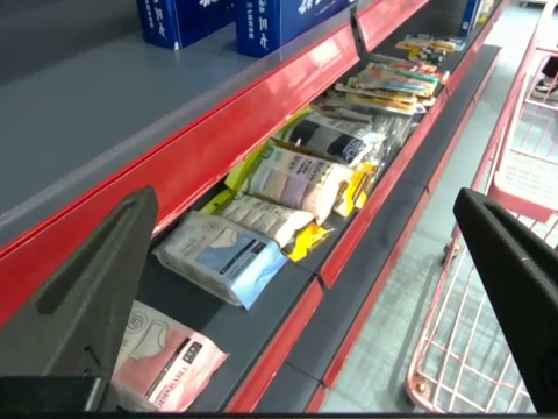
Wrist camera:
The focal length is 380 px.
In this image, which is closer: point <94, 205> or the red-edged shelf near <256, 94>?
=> point <94, 205>
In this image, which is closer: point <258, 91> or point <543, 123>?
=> point <258, 91>
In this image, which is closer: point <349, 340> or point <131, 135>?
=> point <131, 135>
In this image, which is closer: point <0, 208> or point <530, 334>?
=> point <530, 334>
